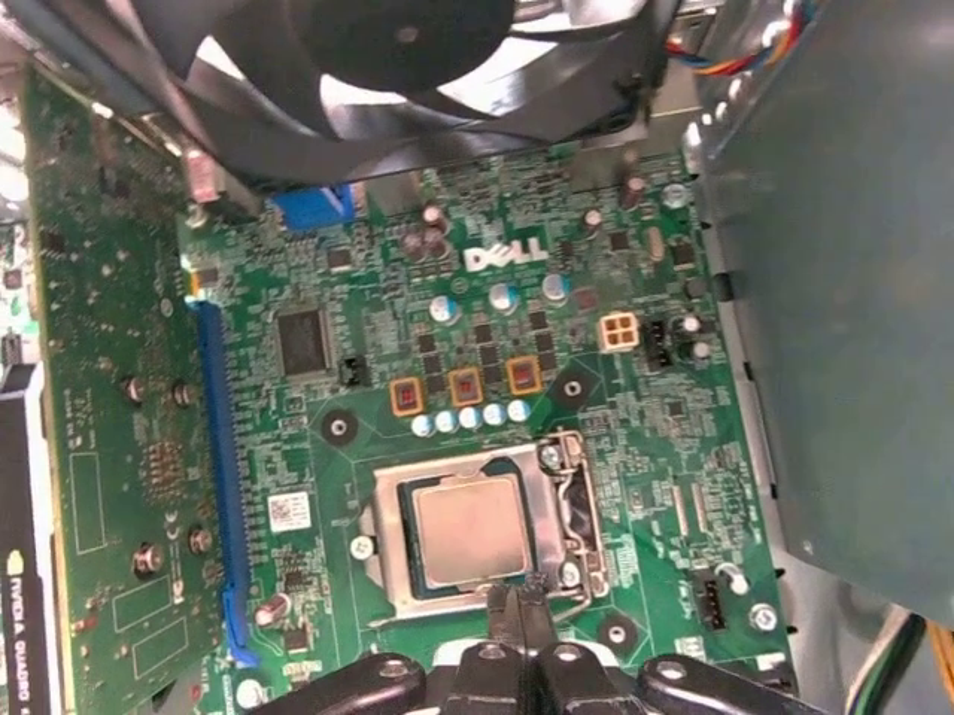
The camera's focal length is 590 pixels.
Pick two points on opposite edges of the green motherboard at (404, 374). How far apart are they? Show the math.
Actual size ≈ 17.8 cm
Endpoints: (49, 400), (725, 351)
Size in pixels = √((725 − 49)² + (400 − 351)²) = 678 px
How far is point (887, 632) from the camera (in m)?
0.164
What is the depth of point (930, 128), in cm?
10.0
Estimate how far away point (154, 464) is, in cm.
14.9
